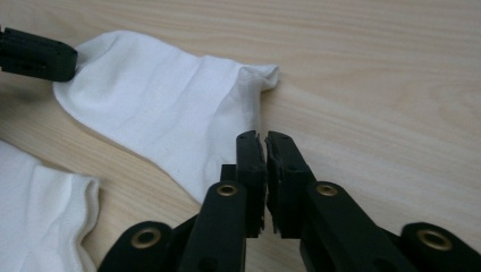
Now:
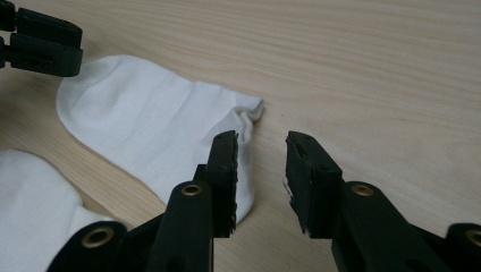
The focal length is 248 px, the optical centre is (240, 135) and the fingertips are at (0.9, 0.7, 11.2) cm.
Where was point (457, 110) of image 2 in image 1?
[438, 57]
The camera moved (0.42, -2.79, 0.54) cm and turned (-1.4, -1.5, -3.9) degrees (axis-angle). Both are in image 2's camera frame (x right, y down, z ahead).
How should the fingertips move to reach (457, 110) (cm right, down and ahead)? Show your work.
Same point in image 1: (438, 57)
Lens distortion: small
Without the rotation = (438, 57) rotated by (1.4, 1.5, 3.9) degrees = (456, 63)
Disparity in y = 63 − 110 = -47 px
Pixels from centre = 63 − 135 = -72 px
Depth = (focal length × move down − pixels from centre × move ahead) ÷ disparity = (248 × (-2.79) − (-72) × 0.54) ÷ (-47) = (-691.92 − (-38.88)) ÷ (-47) = -653.04 ÷ (-47) = 13.9 cm
Right of the camera ≈ 12.4 cm
Down from the camera ≈ -1.4 cm
From the fingertips = (right, down, depth) − fingertips = (12.4, -1.4, 13.9) − (0.9, 0.7, 11.2) = (11.5, -2.1, 2.7) cm
Is that point where the fingertips would close? no
